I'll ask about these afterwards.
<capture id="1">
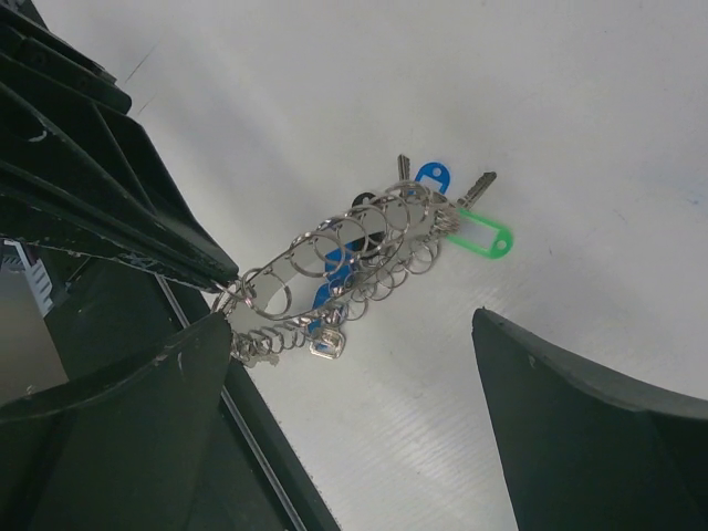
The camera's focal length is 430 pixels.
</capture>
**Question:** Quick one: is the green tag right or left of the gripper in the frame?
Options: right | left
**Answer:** right

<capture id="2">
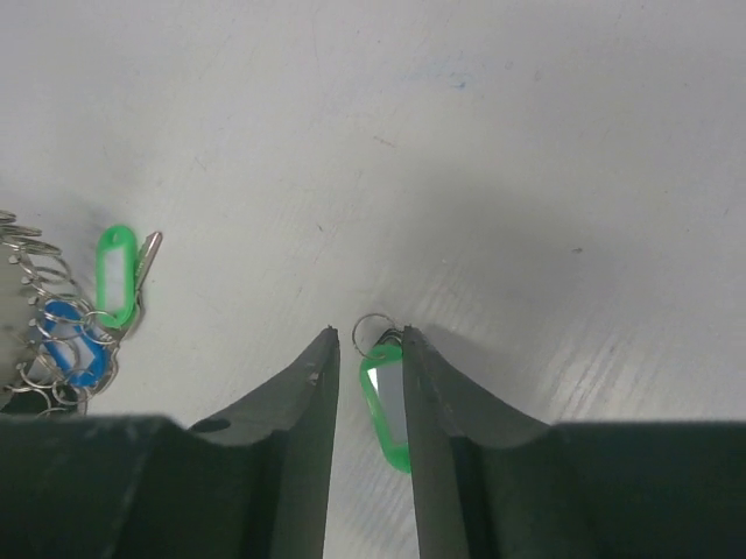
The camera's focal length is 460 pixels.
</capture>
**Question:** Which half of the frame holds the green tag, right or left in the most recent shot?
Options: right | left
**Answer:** left

